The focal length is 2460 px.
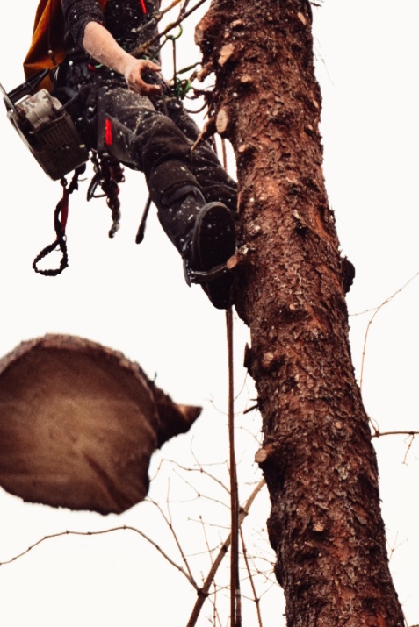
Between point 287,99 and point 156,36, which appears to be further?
point 156,36

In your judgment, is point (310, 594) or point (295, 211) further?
point (295, 211)

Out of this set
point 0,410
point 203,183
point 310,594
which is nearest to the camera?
point 310,594

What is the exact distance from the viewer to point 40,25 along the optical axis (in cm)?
897

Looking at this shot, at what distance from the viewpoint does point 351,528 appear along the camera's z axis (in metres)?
5.11

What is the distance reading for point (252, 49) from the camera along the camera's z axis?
6665mm

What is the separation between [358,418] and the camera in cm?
550

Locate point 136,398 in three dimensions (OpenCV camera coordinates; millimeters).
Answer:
(-173, 202, 5826)

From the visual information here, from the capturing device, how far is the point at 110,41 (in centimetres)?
808

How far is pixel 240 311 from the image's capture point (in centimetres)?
613

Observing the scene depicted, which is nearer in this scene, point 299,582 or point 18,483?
point 299,582

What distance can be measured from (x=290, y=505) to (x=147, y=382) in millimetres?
651

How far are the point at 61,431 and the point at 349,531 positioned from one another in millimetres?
1103

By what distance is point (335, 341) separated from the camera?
5747 millimetres

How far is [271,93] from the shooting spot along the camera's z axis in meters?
6.49

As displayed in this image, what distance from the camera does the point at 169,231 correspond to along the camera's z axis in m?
6.82

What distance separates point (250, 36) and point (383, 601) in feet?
7.21

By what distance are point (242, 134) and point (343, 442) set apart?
1.33 m

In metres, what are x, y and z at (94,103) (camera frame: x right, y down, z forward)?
(-0.39, -0.72, 8.36)

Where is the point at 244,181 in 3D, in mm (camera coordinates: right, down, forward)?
(90, -337, 6312)

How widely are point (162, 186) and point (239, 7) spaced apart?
0.57m

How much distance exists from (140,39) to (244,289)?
9.65 ft

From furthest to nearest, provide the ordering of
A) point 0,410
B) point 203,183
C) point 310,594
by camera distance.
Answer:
1. point 203,183
2. point 0,410
3. point 310,594
